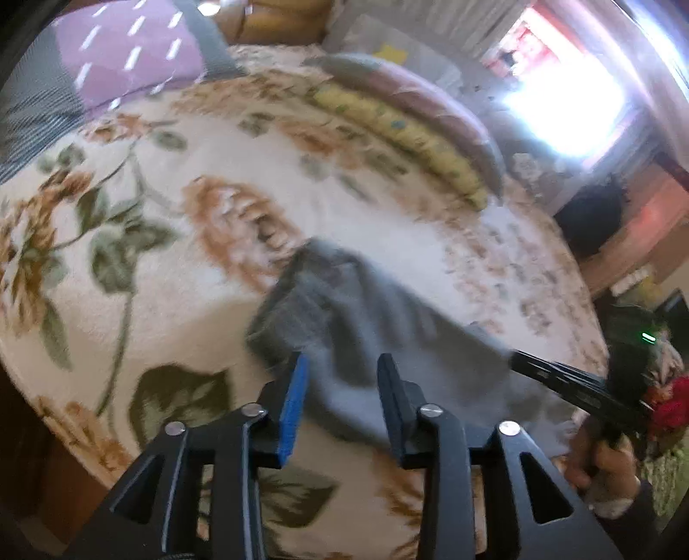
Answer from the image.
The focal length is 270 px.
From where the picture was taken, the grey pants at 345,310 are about 17.8 centimetres away.
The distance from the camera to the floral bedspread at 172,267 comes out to 18.2 centimetres.
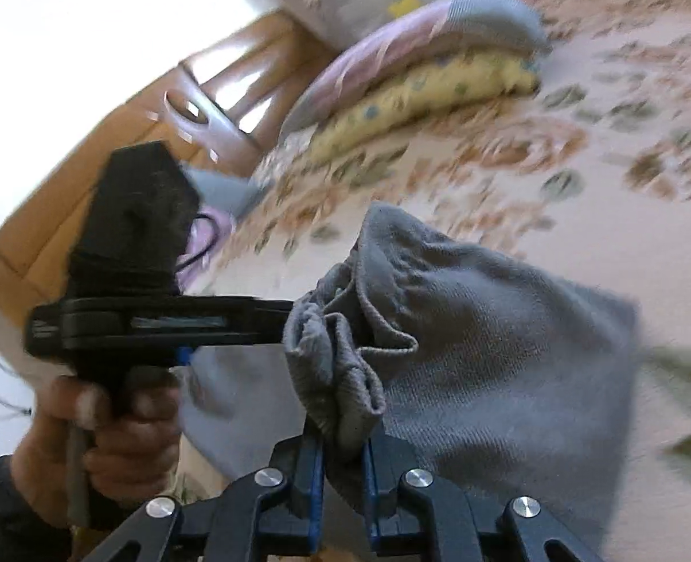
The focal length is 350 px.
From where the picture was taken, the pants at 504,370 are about 13.3 centimetres away.
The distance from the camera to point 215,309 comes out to 12.1 centimetres.
